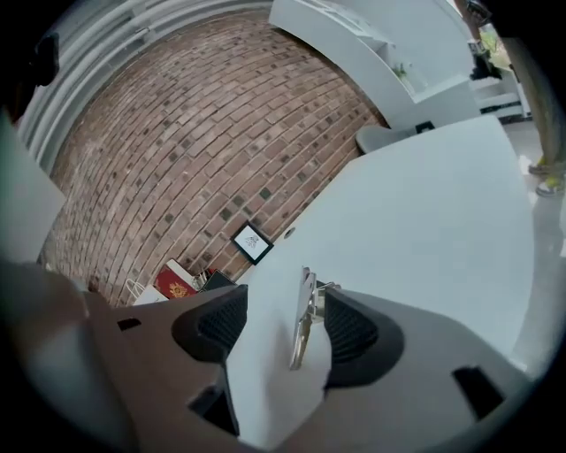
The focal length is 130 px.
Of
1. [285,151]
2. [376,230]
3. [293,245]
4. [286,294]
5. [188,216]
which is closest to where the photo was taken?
[376,230]

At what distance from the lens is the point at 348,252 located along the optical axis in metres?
0.215

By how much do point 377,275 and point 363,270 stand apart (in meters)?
0.023

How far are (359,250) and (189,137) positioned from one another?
0.713 meters

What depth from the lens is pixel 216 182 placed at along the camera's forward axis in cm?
49.4

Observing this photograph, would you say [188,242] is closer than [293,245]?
No

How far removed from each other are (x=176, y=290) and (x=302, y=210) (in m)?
0.627

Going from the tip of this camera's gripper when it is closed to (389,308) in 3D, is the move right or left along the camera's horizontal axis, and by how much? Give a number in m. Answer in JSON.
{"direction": "right", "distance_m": 0.059}

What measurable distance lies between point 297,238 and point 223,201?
33.3 cm

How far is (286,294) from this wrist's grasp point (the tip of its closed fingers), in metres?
0.175

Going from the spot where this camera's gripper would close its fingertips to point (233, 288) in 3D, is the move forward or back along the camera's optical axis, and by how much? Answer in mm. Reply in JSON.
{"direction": "back", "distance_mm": 22}

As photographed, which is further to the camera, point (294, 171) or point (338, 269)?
point (294, 171)

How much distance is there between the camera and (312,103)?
0.552 meters

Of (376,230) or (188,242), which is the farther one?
(188,242)

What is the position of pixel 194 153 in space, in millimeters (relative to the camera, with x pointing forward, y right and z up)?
(457, -373, 295)

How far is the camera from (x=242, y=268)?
552 mm

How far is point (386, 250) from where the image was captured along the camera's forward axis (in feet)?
0.520

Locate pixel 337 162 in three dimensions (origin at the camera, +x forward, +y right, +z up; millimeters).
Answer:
(609, 271, 311)

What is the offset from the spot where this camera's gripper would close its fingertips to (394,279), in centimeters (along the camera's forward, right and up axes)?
(1.6, 13.7, -1.1)

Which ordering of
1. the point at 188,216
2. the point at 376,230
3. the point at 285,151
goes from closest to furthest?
1. the point at 376,230
2. the point at 188,216
3. the point at 285,151

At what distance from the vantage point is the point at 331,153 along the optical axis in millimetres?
598

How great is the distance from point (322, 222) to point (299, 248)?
96 mm

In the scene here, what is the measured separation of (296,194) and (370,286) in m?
0.485

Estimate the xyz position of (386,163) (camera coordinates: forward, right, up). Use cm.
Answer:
(30.7, 29.7, 17.5)

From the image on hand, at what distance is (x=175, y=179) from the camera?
1.475 feet

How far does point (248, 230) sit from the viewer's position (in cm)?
52.4

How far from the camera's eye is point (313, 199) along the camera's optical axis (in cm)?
59.6
